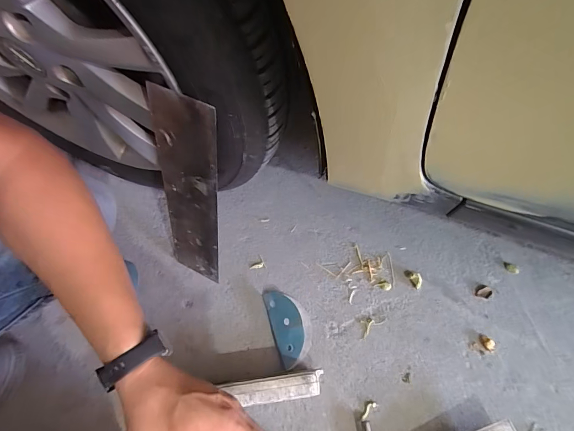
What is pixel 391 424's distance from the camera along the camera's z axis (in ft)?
1.594

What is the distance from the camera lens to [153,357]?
281 mm

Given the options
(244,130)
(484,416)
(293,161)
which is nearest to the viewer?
(244,130)

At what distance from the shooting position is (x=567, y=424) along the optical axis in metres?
0.477

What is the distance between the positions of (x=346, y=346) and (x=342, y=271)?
0.389 feet

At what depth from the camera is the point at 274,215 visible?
624 millimetres

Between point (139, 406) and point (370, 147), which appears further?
point (370, 147)

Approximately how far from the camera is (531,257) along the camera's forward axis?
1.898 feet

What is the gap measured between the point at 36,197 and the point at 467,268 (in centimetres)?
60.2

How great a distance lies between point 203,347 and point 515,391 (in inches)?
18.50

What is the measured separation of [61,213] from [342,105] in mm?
279

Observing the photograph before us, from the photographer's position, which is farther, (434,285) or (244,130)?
(434,285)

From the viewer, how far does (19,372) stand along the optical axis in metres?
0.509

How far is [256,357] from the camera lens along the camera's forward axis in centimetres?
52.4

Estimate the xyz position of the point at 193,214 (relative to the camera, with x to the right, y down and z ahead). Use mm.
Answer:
(-130, -1, 475)

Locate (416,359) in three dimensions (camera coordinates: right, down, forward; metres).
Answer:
(0.198, 0.220, 0.520)

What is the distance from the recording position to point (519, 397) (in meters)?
0.495

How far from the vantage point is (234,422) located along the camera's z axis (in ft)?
0.901

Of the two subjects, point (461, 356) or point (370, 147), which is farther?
point (461, 356)

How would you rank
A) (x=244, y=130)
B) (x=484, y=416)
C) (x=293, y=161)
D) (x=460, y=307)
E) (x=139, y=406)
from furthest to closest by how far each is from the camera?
(x=293, y=161) > (x=460, y=307) > (x=484, y=416) > (x=244, y=130) > (x=139, y=406)

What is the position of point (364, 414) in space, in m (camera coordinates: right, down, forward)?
(0.111, 0.285, 0.489)

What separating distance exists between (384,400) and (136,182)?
1.792ft

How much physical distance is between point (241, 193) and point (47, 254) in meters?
0.380
